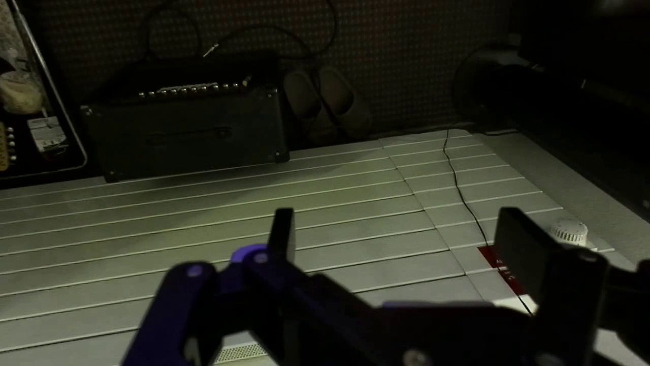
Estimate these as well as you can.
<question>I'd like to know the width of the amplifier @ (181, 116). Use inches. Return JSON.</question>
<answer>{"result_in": 18.6}</answer>
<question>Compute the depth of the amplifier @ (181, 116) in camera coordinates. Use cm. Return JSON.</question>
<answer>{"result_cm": 91.3}</answer>
